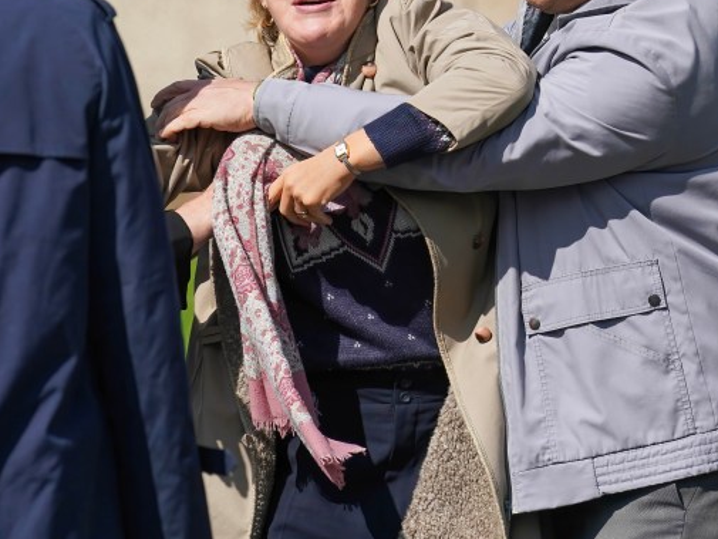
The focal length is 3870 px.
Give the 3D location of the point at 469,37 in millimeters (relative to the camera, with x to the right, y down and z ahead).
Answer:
(182, -381, 6360)

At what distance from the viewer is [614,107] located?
6.09 metres

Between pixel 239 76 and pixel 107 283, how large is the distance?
2092 millimetres

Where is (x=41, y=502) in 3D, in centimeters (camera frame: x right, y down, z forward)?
(-38, 28, 467)

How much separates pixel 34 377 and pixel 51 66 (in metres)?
0.38

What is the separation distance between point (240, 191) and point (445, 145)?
18.0 inches

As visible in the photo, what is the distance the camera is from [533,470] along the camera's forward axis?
633 cm

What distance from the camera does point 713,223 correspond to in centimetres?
627

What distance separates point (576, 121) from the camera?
20.0 ft

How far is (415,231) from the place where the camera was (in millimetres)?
6512

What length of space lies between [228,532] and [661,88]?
124 centimetres

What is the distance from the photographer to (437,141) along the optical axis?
6.12 m

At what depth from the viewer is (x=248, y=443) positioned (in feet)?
22.2

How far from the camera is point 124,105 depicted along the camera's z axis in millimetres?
4829

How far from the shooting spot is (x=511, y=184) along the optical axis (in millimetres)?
6232

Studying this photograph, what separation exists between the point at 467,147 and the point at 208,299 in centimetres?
89

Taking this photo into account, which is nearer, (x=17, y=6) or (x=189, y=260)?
(x=17, y=6)

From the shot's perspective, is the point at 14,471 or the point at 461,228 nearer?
the point at 14,471

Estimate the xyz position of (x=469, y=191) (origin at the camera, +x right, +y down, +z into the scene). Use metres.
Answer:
(0.18, -0.13, 6.28)

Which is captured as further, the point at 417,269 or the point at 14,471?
the point at 417,269

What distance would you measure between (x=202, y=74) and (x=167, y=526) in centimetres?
220
